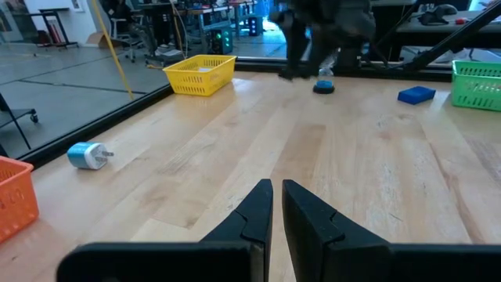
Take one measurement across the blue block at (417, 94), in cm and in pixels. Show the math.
Real size ~ 7.1 cm
Edges: (399, 100), (434, 89)
Size in the image = sqrt((434 - 399)**2 + (100 - 89)**2) = 37 px
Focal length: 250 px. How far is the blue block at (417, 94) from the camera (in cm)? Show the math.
Depth = focal length * real size / size in the image = 250 * 7.1 / 37 = 48.0 cm
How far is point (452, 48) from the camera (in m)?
0.524
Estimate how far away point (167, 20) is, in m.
3.721
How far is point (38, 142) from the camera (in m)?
2.163
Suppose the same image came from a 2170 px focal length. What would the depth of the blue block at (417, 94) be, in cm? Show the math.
Depth = focal length * real size / size in the image = 2170 * 7.1 / 37 = 416.4 cm
